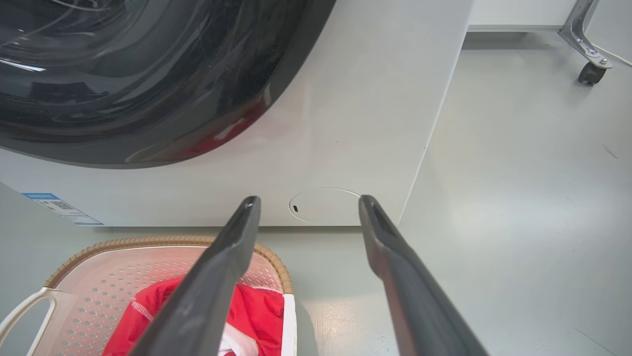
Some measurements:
For this image, determine the depth of the point at (597, 168). Measure in inches. Round it. Number only.
=> 18
If I'm looking through this camera, how far away is the point at (428, 52)? Measure in inches. Round it. Number only.
=> 7
Tell me the distance between the camera and the point at (369, 114). Measure in inches. Round it. Number only.
=> 8
